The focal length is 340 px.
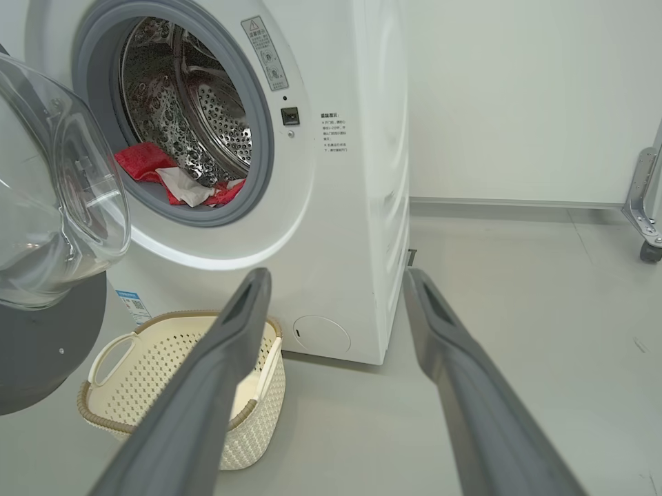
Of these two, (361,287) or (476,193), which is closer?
(361,287)

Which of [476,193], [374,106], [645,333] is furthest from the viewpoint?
[476,193]

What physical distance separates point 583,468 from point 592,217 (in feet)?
2.51

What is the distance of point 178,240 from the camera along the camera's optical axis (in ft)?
1.87

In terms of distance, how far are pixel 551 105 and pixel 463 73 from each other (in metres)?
0.21

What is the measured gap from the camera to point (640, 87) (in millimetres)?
700

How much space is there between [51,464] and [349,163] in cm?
65.3

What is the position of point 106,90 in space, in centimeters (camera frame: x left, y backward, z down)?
(33.0, -49.7, -23.1)

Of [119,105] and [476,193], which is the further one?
[476,193]

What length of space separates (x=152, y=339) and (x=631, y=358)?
81.0 centimetres

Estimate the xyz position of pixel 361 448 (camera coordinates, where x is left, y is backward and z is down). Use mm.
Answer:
(-43, -463, 288)

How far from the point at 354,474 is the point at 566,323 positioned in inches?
18.85

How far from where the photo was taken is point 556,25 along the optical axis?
2.304ft

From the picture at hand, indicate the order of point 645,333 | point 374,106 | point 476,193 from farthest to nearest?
point 476,193
point 645,333
point 374,106

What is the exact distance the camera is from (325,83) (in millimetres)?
372

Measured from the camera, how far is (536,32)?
719mm

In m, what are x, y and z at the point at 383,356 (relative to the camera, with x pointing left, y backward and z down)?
(-0.089, -0.575, 0.188)

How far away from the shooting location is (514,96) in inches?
31.08

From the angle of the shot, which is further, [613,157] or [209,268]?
[613,157]

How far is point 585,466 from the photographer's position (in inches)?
15.77

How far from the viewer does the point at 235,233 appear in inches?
20.75

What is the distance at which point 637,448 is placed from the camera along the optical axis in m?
0.41

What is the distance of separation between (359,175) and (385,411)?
362mm
